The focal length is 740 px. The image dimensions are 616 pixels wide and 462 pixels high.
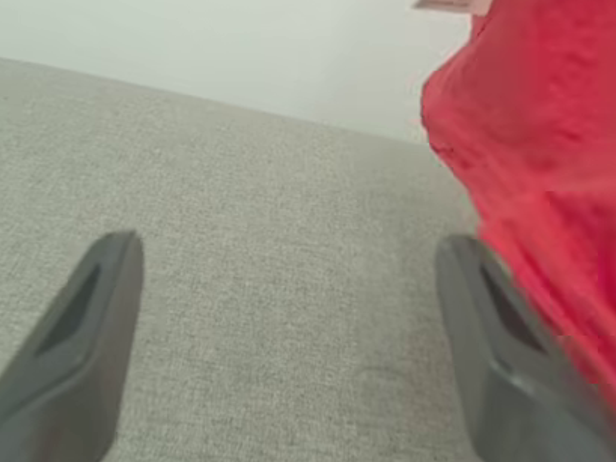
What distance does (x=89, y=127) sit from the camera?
385 mm

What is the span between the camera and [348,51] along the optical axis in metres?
0.627

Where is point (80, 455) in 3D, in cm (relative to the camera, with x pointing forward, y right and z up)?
(8.2, -2.6, -2.6)

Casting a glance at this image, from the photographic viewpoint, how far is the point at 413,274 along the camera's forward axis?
321 millimetres

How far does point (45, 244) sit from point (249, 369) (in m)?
0.103

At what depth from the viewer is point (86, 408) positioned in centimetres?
8.1

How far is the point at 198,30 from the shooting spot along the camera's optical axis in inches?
24.27

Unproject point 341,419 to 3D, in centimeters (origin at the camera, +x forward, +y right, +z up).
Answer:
(24.3, 1.1, -6.3)

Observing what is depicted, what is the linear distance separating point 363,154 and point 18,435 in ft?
1.210

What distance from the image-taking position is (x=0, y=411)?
74mm

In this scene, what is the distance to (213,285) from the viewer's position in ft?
0.939

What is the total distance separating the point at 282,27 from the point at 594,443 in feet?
1.900

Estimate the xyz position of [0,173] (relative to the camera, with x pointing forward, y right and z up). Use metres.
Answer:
(0.327, -0.142, 0.027)

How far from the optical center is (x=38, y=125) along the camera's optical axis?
377 millimetres

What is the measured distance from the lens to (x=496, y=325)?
8.9 cm
